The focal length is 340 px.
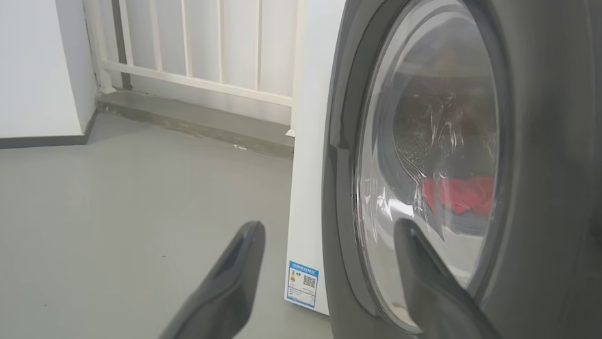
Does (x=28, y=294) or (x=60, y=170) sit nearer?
(x=28, y=294)

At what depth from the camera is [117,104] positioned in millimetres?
1813

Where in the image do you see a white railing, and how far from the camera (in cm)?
(199, 11), 153.9 cm

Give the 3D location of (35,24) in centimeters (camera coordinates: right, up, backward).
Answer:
(-101.6, 55.6, -136.7)

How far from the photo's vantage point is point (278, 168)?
142.7 cm

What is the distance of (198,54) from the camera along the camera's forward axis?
161.9 centimetres

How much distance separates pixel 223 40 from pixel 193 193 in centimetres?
73.8

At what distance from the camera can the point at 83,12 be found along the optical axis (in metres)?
1.660

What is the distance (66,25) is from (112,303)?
125.8 centimetres

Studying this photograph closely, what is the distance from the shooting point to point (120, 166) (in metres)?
1.388

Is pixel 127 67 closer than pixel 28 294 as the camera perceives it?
No

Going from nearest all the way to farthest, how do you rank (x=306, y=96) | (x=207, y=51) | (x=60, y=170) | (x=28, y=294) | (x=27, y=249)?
(x=306, y=96) → (x=28, y=294) → (x=27, y=249) → (x=60, y=170) → (x=207, y=51)

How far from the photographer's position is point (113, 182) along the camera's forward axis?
1266mm

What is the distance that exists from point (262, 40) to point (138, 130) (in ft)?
2.569

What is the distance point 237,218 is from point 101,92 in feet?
4.252

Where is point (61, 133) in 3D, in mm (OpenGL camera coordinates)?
(-1045, 153, -1542)

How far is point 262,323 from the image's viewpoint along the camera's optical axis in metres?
0.711

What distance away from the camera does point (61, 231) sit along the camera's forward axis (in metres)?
0.973
